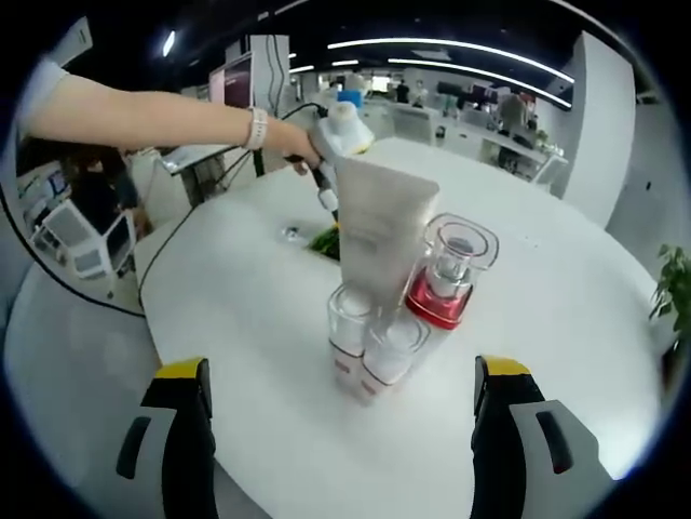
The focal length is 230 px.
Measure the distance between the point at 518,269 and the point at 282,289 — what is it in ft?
1.285

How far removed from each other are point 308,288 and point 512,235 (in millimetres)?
433

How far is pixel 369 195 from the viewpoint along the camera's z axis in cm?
11.8

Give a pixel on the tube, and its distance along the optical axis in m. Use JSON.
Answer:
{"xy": [380, 229], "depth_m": 0.124}

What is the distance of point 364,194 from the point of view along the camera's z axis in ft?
0.393

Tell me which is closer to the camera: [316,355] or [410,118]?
[316,355]

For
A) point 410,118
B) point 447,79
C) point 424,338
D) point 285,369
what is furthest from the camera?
point 447,79

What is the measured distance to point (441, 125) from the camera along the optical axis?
187.7 cm

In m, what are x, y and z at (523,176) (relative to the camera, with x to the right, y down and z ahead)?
(2.531, -1.174, 2.310)

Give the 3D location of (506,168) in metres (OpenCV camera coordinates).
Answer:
(2.357, -1.325, 2.466)

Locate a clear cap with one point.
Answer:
(449, 275)

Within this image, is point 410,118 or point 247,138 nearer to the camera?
point 247,138

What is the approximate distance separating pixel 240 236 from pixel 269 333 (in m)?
0.219

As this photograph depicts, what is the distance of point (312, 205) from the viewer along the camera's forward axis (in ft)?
1.530

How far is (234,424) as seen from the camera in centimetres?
16.2

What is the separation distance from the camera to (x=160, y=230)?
422mm

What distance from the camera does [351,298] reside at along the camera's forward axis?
131 millimetres

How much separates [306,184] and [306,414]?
1.667 ft

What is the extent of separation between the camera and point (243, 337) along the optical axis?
0.782ft
